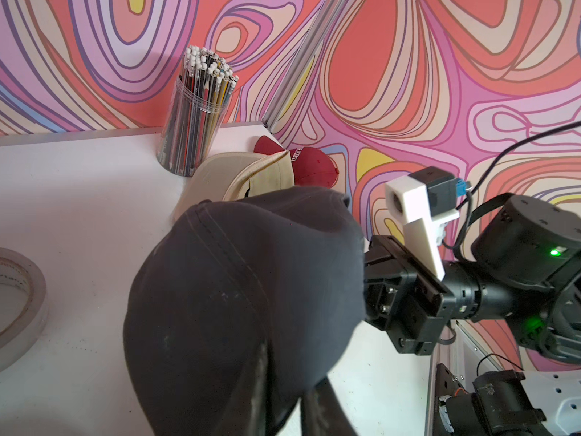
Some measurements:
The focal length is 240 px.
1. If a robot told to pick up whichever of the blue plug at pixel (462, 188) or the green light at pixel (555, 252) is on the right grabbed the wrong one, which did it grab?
the blue plug
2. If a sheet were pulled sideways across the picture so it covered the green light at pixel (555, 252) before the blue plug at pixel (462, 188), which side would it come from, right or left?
right
